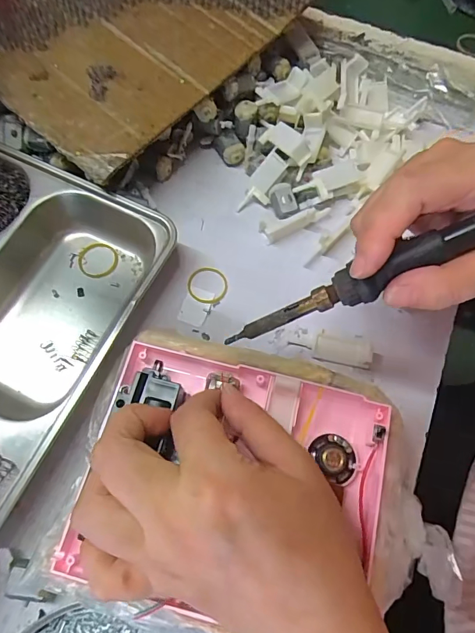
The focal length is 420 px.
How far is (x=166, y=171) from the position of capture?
34.8cm

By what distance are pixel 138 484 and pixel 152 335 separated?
111 mm

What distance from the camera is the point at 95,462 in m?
0.18

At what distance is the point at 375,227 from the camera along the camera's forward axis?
7.34 inches

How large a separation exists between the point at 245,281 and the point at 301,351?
69mm

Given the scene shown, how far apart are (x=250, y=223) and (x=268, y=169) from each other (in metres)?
0.05

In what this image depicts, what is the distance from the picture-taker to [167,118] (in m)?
0.31

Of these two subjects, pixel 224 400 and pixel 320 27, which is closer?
pixel 224 400

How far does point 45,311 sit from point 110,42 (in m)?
0.21

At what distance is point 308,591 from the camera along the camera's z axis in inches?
6.56

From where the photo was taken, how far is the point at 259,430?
211mm

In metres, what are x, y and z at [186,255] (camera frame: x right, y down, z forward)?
(-0.040, -0.048, 0.330)

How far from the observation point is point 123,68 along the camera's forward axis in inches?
12.48

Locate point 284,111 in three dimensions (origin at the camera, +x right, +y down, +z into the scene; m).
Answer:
(0.039, -0.171, 0.349)

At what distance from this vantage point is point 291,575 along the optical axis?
0.17 meters

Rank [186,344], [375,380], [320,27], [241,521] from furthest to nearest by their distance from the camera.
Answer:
[320,27] → [375,380] → [186,344] → [241,521]

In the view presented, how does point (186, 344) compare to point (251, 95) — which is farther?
point (251, 95)

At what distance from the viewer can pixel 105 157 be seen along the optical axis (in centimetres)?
29.2

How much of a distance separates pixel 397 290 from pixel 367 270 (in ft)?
0.06

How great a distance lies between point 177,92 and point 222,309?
0.544ft

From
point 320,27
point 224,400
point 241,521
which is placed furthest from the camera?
point 320,27

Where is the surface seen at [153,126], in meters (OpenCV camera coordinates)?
(-0.060, -0.137, 0.304)
